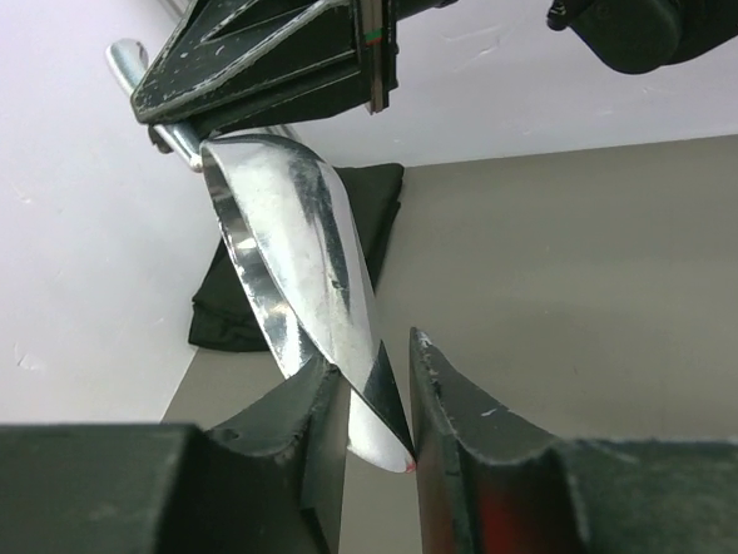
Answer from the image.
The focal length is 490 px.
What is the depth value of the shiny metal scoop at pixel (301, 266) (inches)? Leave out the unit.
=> 5.2
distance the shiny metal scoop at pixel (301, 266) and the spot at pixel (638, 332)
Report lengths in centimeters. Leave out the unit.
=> 36.5
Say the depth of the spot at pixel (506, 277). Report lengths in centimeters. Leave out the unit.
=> 48.6
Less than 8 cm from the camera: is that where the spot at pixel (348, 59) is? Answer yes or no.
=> No
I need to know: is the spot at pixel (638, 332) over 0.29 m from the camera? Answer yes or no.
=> Yes
